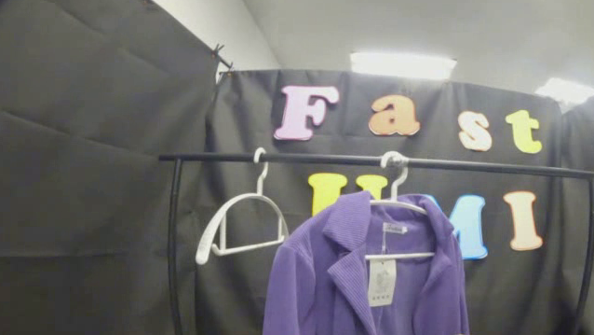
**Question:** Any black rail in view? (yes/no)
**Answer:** Yes

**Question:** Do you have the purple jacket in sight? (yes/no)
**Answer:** Yes

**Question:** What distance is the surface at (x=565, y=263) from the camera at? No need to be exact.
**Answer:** 848 mm

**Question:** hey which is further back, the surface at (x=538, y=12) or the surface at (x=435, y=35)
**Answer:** The surface at (x=435, y=35)

